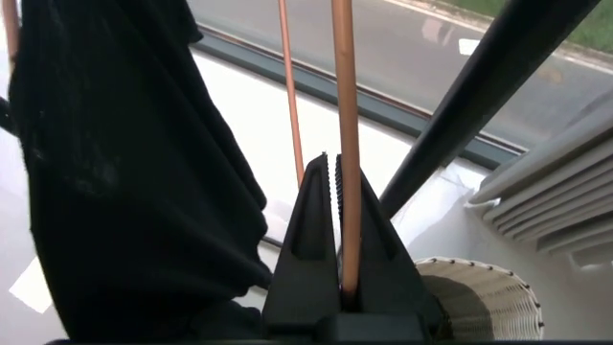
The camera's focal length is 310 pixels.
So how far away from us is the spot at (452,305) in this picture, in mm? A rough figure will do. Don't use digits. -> eight hundred thirty-eight millimetres
